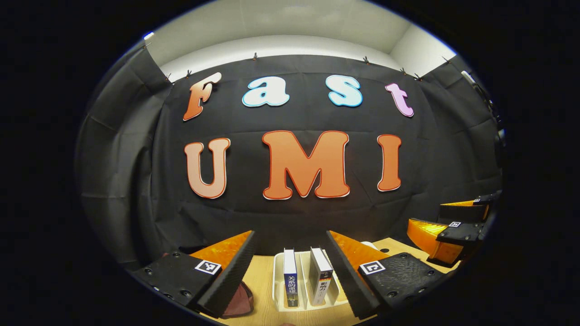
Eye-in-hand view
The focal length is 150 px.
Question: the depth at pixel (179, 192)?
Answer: 0.645 m

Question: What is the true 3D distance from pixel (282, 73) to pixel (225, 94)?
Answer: 0.342 m

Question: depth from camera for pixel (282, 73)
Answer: 0.654 m

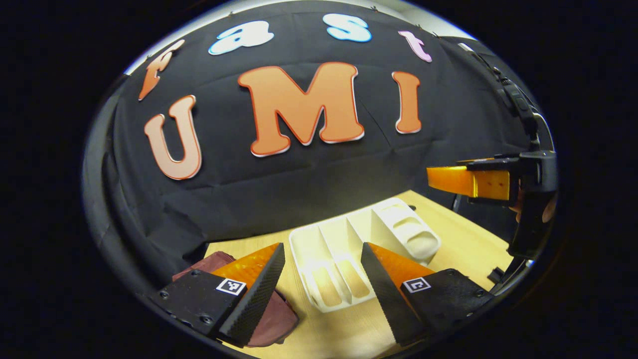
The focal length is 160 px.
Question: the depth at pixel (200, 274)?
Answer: 0.062 m

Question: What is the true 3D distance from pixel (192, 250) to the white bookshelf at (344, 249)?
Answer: 0.682 m

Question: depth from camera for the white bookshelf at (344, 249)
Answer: 0.428 m

